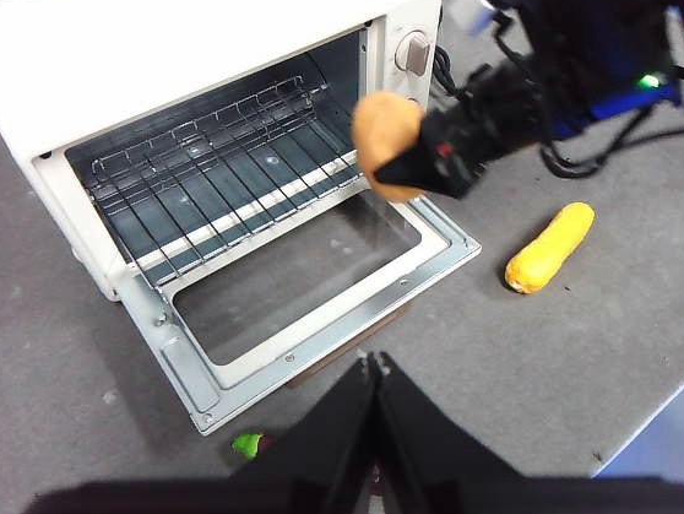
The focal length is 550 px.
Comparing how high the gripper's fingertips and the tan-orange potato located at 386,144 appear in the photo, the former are lower.
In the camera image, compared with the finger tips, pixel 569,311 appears higher.
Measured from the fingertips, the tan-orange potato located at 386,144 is 31 cm away.
